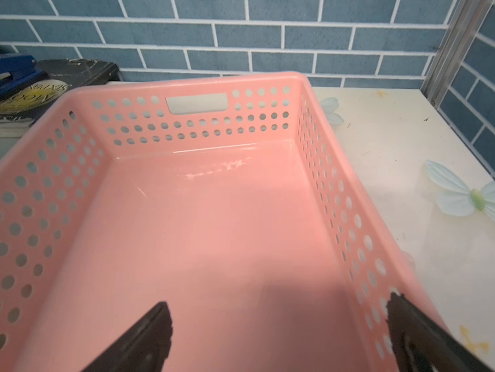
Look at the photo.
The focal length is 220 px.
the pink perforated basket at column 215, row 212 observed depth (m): 0.234
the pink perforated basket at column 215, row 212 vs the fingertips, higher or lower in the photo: higher
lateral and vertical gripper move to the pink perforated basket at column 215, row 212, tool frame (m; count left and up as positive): [+0.064, -0.045]
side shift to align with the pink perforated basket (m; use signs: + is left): +0.064
